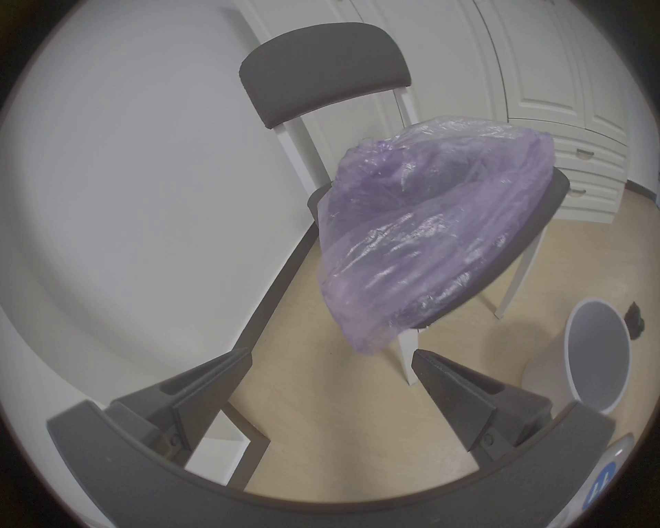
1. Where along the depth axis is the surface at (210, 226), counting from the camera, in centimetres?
56.5 cm
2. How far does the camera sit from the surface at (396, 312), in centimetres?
9.1 cm
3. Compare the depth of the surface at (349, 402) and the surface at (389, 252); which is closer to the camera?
the surface at (389, 252)
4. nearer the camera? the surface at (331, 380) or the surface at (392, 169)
the surface at (392, 169)
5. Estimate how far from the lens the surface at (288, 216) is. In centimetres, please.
89.2 cm
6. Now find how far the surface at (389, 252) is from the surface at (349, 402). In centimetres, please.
51.5 cm
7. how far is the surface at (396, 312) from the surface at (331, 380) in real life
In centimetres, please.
52.3 cm
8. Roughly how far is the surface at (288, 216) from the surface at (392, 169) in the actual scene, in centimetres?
76.1 cm
